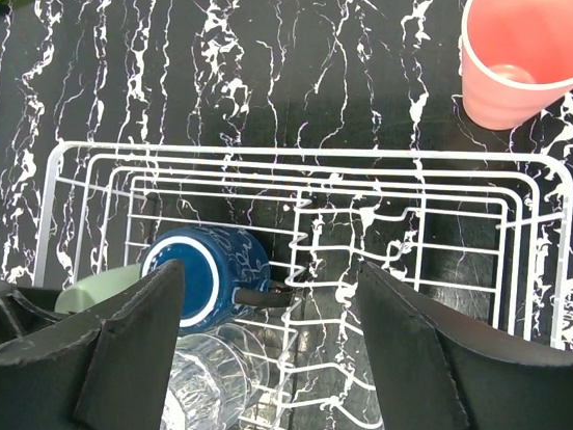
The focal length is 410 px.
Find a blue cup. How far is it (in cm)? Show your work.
Position in the image: (227, 264)
Edges: (199, 227), (227, 320)
Apparent size = √((227 − 199)² + (320 − 227)²) = 97 px
True size ≈ 7.6 cm
Depth = focal length × true size / apparent size = 410 × 7.6 / 97 = 32.1 cm
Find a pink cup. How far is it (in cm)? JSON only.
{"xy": [529, 22], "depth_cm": 29.1}
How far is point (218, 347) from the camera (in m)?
0.336
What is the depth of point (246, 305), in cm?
33.8
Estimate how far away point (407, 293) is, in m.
0.108
